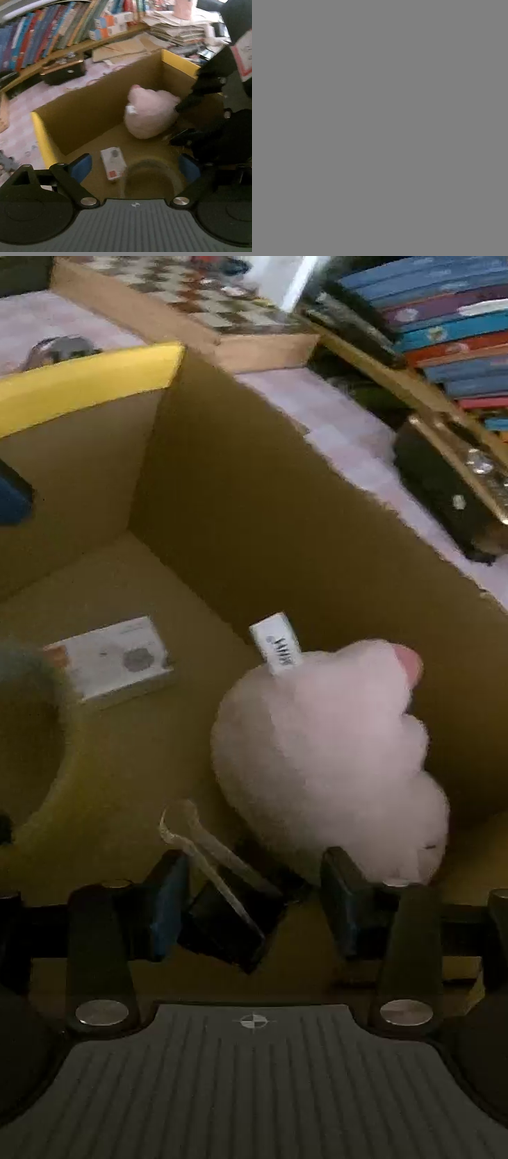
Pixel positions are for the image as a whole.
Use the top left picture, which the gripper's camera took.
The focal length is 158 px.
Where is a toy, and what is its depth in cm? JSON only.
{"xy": [151, 113], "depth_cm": 22.3}
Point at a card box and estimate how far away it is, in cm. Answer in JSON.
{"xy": [113, 163], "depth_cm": 22.9}
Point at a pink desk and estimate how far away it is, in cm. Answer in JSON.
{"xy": [20, 113], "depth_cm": 35.0}
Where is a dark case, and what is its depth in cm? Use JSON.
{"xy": [63, 73], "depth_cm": 39.2}
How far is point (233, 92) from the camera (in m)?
0.13
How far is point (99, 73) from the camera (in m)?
0.43
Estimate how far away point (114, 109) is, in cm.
26.2
